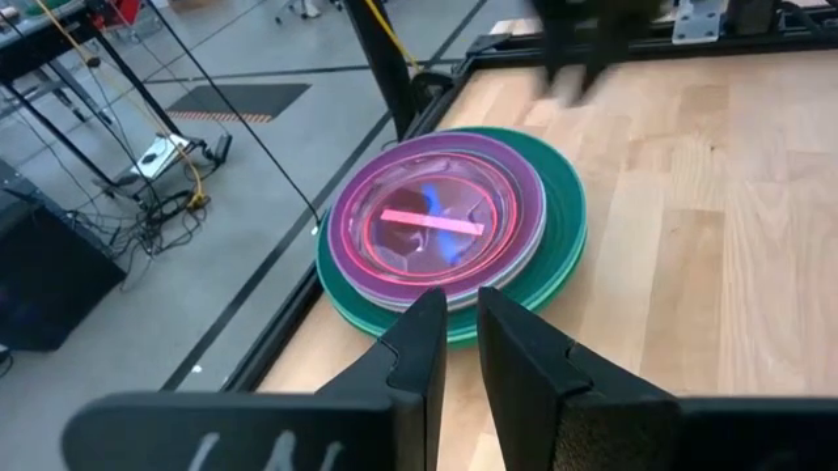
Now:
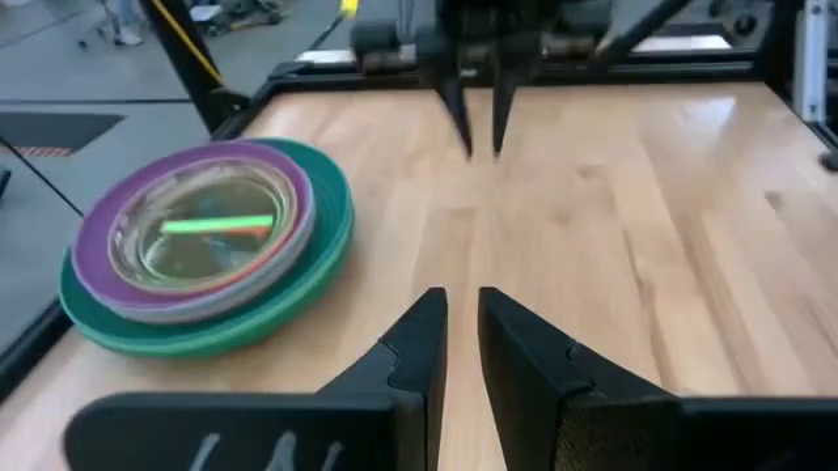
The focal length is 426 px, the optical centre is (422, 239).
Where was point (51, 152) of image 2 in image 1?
[258, 118]
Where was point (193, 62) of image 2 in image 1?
[382, 36]
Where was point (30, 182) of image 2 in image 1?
[248, 145]
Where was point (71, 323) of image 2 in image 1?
[317, 296]
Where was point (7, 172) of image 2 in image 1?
[229, 136]
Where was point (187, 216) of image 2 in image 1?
[416, 208]
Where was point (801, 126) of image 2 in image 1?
out of view
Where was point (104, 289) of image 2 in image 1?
[355, 277]
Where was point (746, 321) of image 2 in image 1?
out of view
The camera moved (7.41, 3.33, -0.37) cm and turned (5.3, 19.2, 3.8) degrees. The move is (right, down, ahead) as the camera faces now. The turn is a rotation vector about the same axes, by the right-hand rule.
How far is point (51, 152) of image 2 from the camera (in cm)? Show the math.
Same point in image 1: (258, 118)
Lens distortion: small
With the camera's turn undone = (258, 118) rotated by (-5.3, -19.2, -3.8) degrees = (60, 157)
Parallax in x = 60 - 51 = 9 px, too small to triangulate
Depth: about 246.3 cm
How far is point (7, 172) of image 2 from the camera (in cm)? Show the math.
Same point in image 1: (229, 136)
Lens distortion: small
With the camera's turn undone = (229, 136) rotated by (-5.3, -19.2, -3.8) degrees = (16, 178)
Parallax in x = 16 - 7 = 9 px, too small to triangulate
Depth: about 233.5 cm
